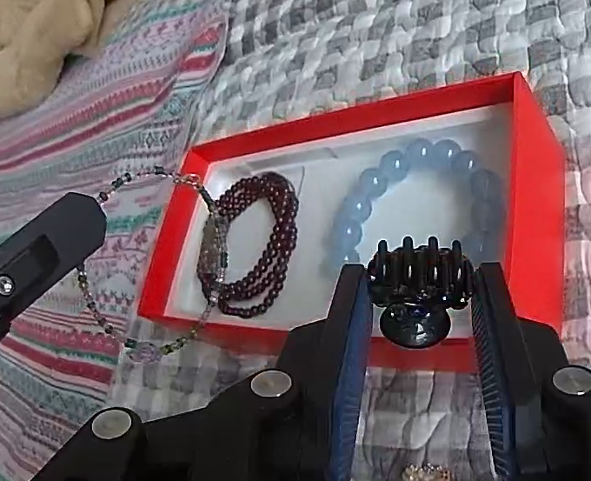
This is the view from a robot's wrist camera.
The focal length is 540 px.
1. Any idea how far pixel (574,160) is from pixel (287,48)?
(A) 51.9 cm
(B) 17.1 cm
(C) 24.7 cm
(D) 35.9 cm
C
2. Which is farther away in this picture, pixel (215,199) or pixel (572,90)?
(A) pixel (572,90)
(B) pixel (215,199)
B
3. Depth reading at pixel (287,48)?
(A) 38.1 cm
(B) 19.9 cm
(C) 73.1 cm
(D) 10.4 cm
A
4. What depth does the camera see pixel (553,447) at?
(A) 3.6 cm
(B) 1.8 cm
(C) 0.9 cm
(D) 6.9 cm
D
5. Please report the distance between the lens and pixel (537,467).
(A) 6.7 cm
(B) 27.0 cm
(C) 10.6 cm
(D) 16.9 cm
A
6. depth from camera for pixel (574,160)
(A) 10.0 cm
(B) 19.8 cm
B
7. What is the Euclidean distance between pixel (215,199) and pixel (553,447)?
(A) 22.9 cm
(B) 9.6 cm
(C) 14.8 cm
A
8. Pixel (29,27) is how far from the camera?
(A) 40.7 cm
(B) 79.3 cm
B
